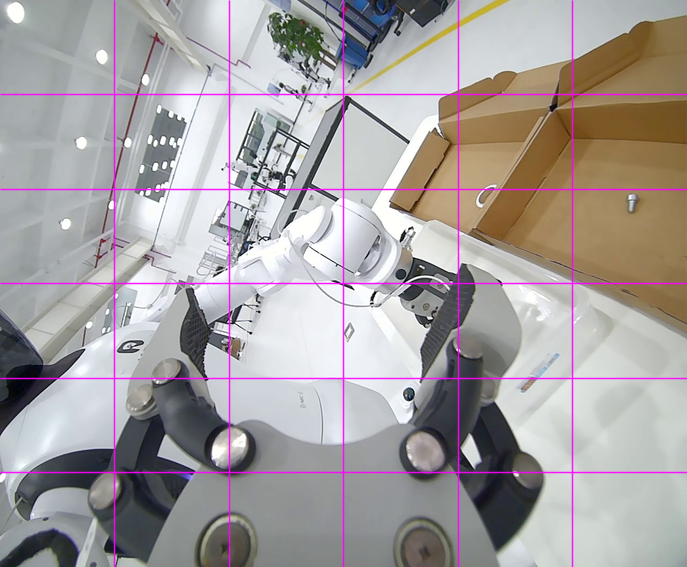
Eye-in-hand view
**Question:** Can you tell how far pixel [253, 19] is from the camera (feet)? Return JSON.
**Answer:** {"value_ft": 14.0}

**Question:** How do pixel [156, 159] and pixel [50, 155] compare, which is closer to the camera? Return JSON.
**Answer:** {"value": "pixel [50, 155]"}

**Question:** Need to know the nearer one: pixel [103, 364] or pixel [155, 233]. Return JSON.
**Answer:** {"value": "pixel [103, 364]"}

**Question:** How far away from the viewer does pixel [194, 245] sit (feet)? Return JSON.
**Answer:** {"value_ft": 19.4}

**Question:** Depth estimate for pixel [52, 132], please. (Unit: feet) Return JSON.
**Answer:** {"value_ft": 11.6}

